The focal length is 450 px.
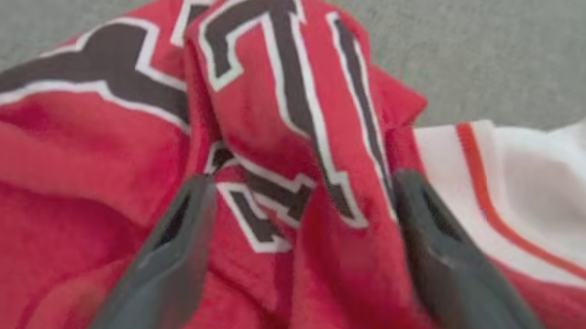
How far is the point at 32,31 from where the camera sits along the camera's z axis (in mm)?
156

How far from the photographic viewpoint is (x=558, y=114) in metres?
0.17

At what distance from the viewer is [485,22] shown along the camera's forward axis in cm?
17.8

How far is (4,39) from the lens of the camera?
0.505 ft

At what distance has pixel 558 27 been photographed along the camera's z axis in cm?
18.3
